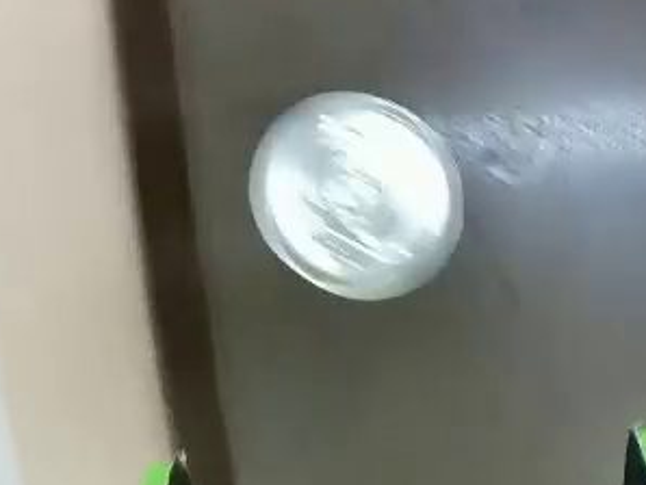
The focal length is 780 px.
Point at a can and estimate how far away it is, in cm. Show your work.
Location: (354, 180)
Opposite edges: (250, 195), (460, 195)
Size in the image = 460 - 250 = 210 px
Physical size ≈ 5.6 cm
Depth = focal length * physical size / size in the image = 780 * 5.6 / 210 = 20.8 cm
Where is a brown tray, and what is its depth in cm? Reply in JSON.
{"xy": [614, 87], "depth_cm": 30.8}
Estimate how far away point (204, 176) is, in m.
0.322
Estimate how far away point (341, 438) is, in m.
0.343
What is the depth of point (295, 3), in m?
0.307
